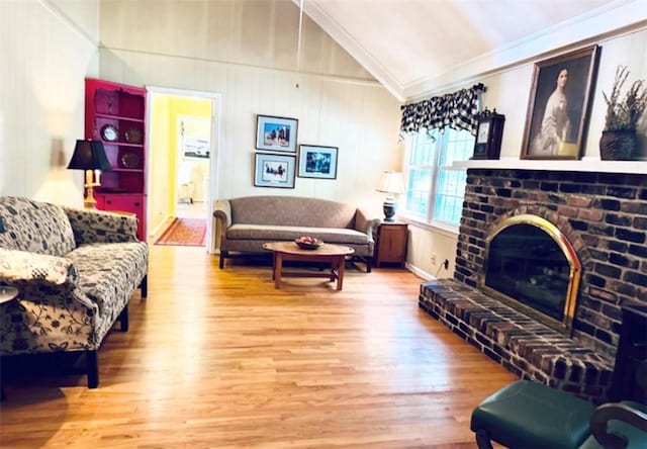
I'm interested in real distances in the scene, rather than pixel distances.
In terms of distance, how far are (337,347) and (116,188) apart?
3.75 metres

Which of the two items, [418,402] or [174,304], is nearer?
[418,402]

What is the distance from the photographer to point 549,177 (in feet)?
10.1

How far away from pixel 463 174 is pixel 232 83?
3.08 metres

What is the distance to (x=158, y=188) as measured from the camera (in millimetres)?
6941

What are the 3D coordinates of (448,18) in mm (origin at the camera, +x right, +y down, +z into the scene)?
(1156, -1904, 3854)

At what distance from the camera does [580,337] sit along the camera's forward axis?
2734 millimetres

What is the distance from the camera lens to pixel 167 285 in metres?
4.03

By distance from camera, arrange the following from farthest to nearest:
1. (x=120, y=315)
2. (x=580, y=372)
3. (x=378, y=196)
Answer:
1. (x=378, y=196)
2. (x=120, y=315)
3. (x=580, y=372)

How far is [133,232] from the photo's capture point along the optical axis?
3557 millimetres

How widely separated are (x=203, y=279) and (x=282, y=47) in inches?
125

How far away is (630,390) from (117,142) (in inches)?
211

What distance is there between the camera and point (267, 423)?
6.67 feet

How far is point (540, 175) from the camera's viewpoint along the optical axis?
315cm

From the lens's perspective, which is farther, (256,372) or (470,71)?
(470,71)

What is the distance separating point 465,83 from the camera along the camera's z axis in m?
4.39

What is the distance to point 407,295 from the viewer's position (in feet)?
14.1

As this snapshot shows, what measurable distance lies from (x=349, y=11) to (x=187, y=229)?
14.5 feet

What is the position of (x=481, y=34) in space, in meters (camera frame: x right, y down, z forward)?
(1.43, -1.71, 3.76)

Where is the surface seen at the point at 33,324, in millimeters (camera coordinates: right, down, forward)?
(-1466, 504, 2107)

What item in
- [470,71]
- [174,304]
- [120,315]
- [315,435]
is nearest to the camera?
[315,435]

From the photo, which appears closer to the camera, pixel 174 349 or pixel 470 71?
pixel 174 349

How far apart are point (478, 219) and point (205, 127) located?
28.3 feet
